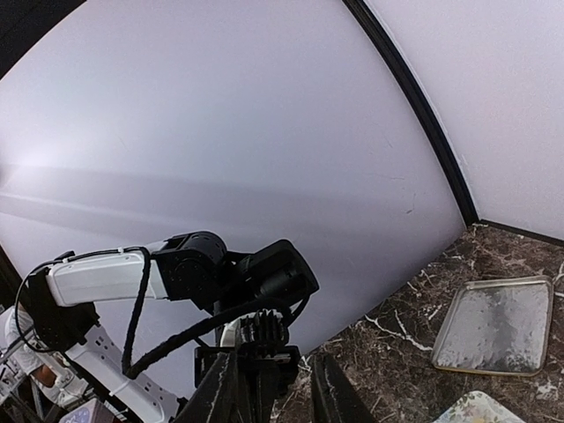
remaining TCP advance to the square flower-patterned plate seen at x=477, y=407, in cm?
7.5 cm.

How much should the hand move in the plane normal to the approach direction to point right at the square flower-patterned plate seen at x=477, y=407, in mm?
262 mm right; 258 mm down.

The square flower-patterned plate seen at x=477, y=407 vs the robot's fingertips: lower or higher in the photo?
Lower.

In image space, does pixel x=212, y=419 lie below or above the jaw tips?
Below.

